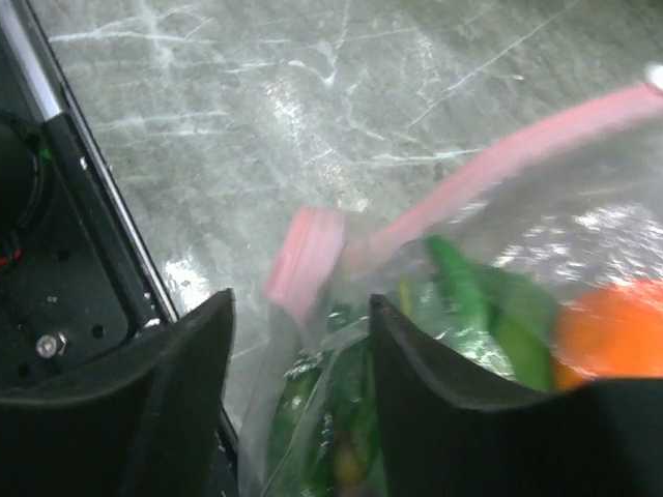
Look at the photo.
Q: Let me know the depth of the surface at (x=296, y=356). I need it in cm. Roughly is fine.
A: Somewhere near 21 cm.
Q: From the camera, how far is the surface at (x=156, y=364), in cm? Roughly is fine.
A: That's 8 cm.
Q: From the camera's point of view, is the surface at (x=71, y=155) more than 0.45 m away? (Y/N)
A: N
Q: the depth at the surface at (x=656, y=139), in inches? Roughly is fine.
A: Somewhere near 9 in.
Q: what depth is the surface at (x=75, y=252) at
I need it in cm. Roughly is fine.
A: Around 21 cm.
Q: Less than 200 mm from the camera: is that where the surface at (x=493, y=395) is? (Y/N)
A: Y
